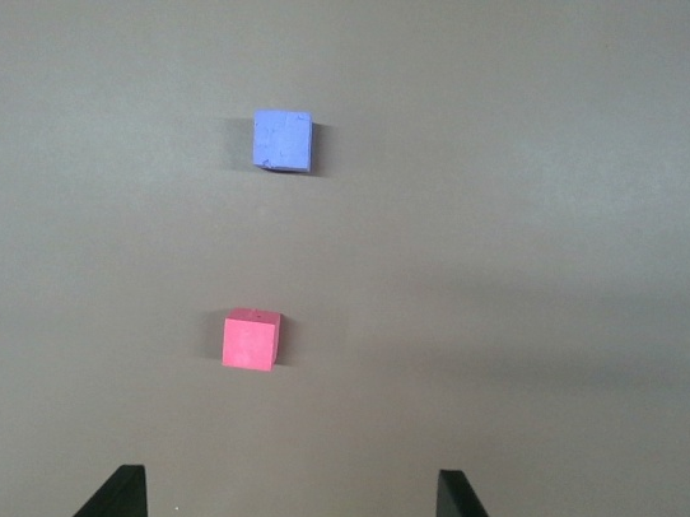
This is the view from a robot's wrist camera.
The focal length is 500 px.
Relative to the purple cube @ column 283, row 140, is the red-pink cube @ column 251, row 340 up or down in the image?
down
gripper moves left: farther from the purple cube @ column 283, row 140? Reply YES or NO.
NO.
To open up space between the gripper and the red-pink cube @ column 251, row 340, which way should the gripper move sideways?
right
